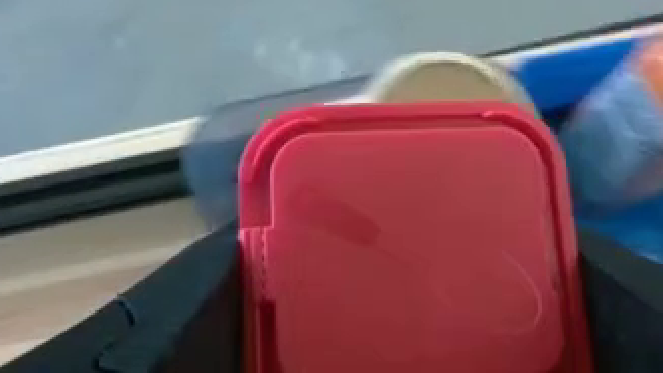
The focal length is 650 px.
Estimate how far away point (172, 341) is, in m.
0.07
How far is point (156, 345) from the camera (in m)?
0.07
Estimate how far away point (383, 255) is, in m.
0.09
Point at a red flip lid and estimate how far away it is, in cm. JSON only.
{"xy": [406, 277], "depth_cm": 8.5}
